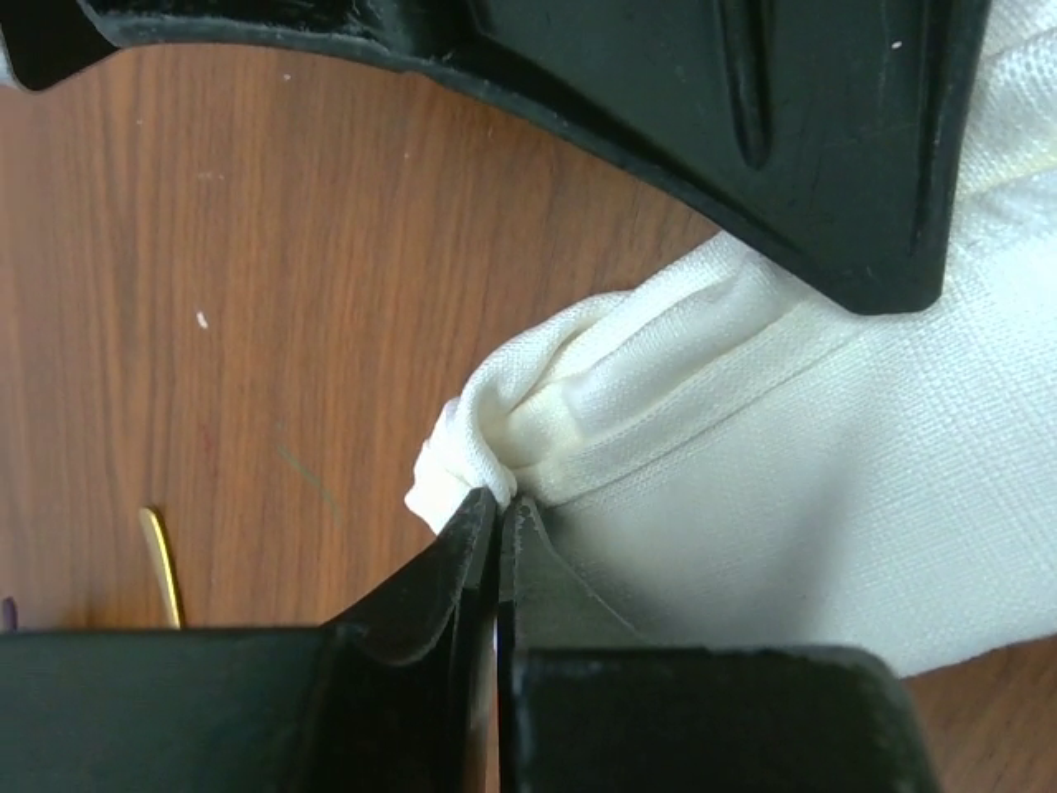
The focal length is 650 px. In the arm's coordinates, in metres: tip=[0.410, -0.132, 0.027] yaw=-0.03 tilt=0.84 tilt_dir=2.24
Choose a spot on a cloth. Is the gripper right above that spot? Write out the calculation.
Cloth: at (765, 466)
Spot straight below the gripper: (535, 491)
Offset right in the image: about 0.054 m
Offset up in the image: about 0.018 m
Image right, in the arm's axes = (cos(yaw), sin(yaw)) = (cos(-0.03), sin(-0.03)) = (1.000, -0.030)
Image up, in the arm's axes = (-sin(yaw), cos(yaw)) = (0.030, 1.000)
Move = offset right * image right + offset up * image up = 0.054 * (1.000, -0.030) + 0.018 * (0.030, 1.000) = (0.055, 0.016) m
Target = tip + move = (0.410, -0.132) + (0.055, 0.016) = (0.465, -0.116) m
Length of the move = sqrt(0.055^2 + 0.016^2) = 0.057 m
Lined up (within 0.02 m)? 0.057 >= 0.02, so no
